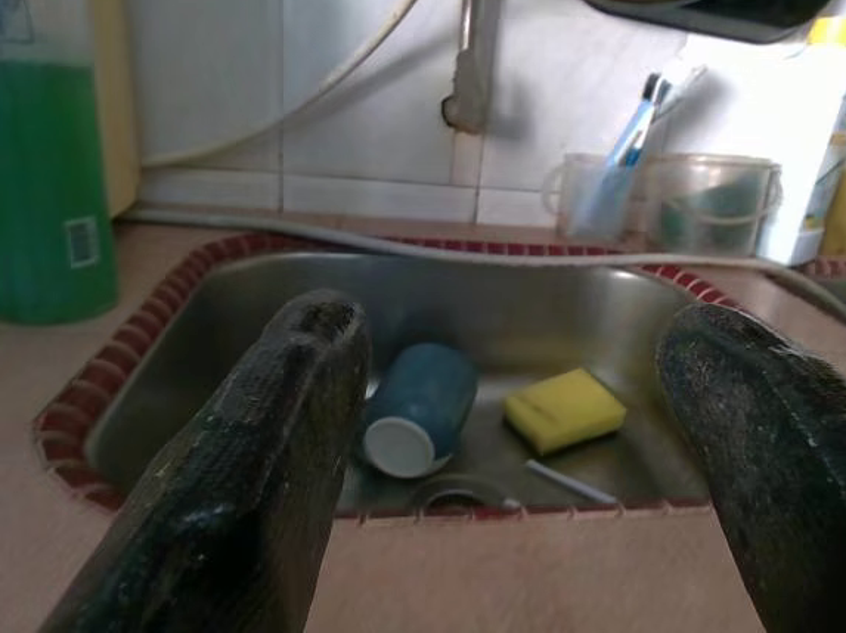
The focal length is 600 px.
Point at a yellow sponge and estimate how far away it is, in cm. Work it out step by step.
Pixel: (563, 410)
Endpoints: (513, 429), (612, 394)
Size in pixels = √((612 - 513)² + (429 - 394)²) = 105 px
True size ≈ 9.8 cm
Depth = focal length × true size / size in pixels = 600 × 9.8 / 105 = 56.0 cm
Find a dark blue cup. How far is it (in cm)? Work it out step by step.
Pixel: (417, 407)
Endpoints: (391, 477), (442, 345)
Size in pixels = √((442 - 391)² + (477 - 345)²) = 142 px
True size ≈ 11.2 cm
Depth = focal length × true size / size in pixels = 600 × 11.2 / 142 = 47.3 cm
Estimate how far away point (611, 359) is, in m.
0.56
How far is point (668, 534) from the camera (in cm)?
21.4
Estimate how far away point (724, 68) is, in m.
0.59
